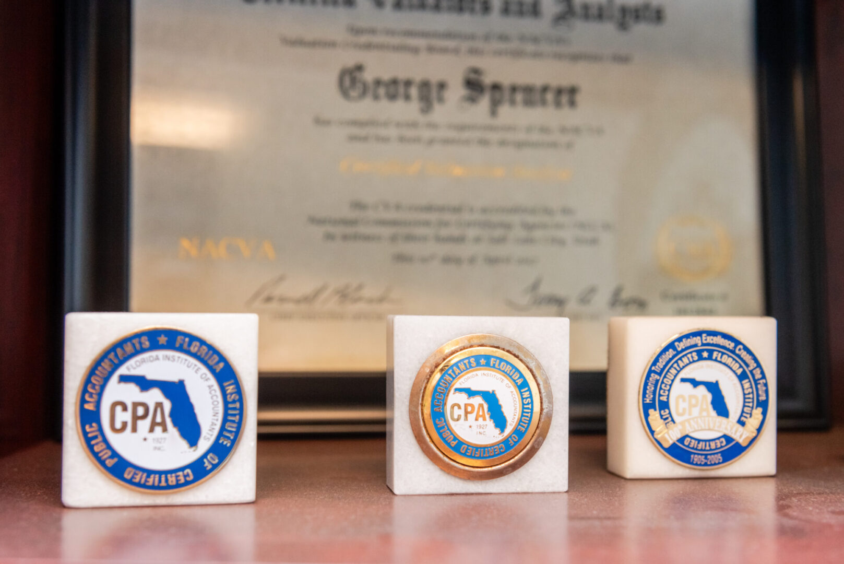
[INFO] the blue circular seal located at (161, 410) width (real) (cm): 6.2
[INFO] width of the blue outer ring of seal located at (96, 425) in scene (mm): 60
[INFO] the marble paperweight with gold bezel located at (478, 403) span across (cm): 6.9
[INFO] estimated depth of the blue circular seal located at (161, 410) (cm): 37.7
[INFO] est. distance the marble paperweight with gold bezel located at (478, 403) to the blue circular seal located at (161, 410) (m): 0.119
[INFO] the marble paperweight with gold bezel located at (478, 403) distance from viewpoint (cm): 39.4
